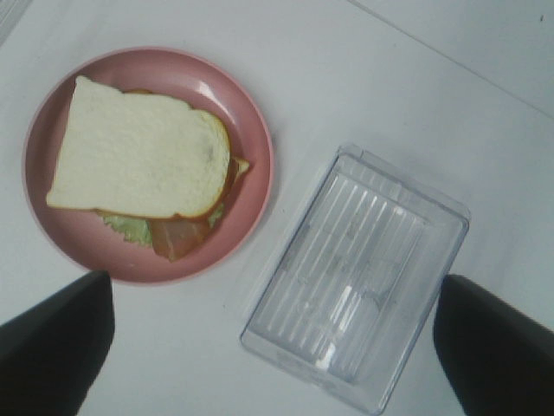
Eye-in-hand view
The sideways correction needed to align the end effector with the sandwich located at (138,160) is 103 mm to the left.
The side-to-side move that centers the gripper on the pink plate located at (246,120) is 22 mm to the left.
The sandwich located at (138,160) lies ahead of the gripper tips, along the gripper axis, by 225 mm.
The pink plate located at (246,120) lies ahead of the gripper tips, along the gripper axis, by 290 mm.
